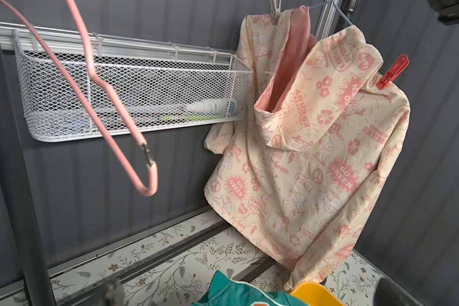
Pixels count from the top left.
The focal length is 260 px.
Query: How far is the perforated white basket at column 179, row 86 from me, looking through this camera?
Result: 18.1 inches
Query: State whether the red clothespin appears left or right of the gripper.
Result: right
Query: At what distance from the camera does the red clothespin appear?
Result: 16.1 inches
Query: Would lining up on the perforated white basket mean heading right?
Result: no
